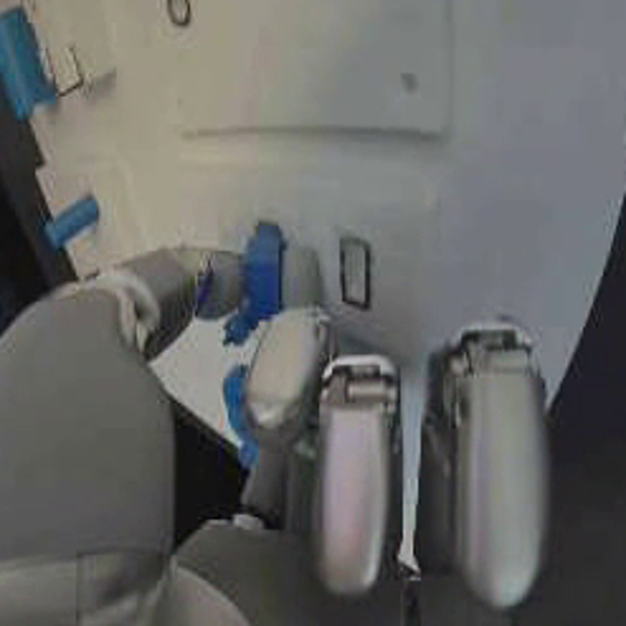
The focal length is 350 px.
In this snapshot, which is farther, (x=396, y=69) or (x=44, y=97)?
(x=44, y=97)

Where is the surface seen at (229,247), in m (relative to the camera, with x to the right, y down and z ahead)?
(-0.037, -0.024, 0.151)

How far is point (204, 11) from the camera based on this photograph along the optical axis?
0.316 feet

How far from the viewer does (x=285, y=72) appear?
9.7cm

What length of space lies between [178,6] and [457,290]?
0.121m

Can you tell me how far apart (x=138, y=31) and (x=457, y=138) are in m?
0.122

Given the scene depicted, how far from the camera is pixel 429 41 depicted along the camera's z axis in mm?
76

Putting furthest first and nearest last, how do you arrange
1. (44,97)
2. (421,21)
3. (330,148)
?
(44,97), (330,148), (421,21)

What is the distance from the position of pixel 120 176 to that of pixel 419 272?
15.9cm

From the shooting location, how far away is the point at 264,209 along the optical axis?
13.0 centimetres

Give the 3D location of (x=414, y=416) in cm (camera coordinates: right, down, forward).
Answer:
(4.4, 3.4, 14.5)

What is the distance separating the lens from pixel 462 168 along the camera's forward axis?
0.296ft

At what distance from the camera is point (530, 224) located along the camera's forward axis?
8.8 centimetres

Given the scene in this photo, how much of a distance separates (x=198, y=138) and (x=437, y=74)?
9.1cm

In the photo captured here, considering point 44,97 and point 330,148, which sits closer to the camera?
point 330,148

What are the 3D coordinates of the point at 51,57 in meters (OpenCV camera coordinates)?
(-0.137, -0.119, 0.136)

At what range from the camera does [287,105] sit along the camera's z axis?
0.335 ft

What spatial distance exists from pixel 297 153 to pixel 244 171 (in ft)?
0.083

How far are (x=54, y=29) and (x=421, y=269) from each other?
202 millimetres

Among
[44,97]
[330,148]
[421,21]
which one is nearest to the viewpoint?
[421,21]

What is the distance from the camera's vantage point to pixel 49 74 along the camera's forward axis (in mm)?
143

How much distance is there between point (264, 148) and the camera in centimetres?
11.6
